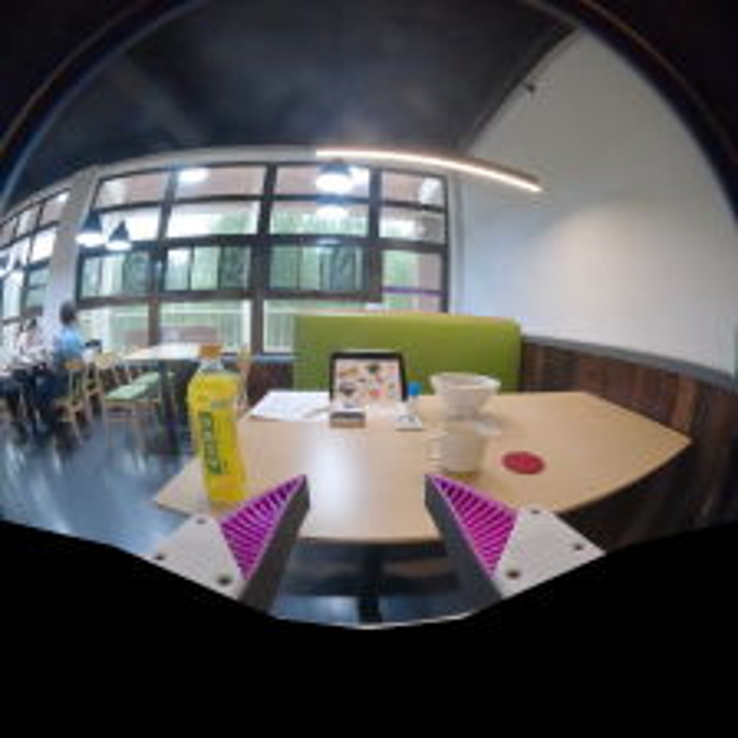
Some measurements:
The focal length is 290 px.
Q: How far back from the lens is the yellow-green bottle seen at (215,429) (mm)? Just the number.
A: 325
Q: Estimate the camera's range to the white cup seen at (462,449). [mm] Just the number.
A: 456
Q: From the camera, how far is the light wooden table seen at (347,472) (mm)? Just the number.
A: 464
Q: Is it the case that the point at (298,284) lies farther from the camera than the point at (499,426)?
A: Yes
